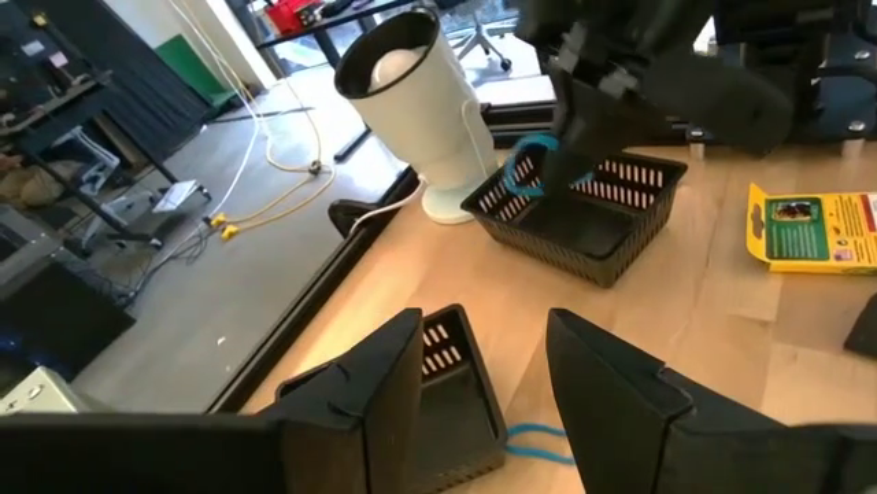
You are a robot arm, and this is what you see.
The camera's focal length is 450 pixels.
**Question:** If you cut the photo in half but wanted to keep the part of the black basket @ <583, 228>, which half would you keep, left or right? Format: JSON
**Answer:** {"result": "right"}

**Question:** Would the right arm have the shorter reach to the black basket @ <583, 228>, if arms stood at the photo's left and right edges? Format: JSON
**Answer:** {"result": "yes"}

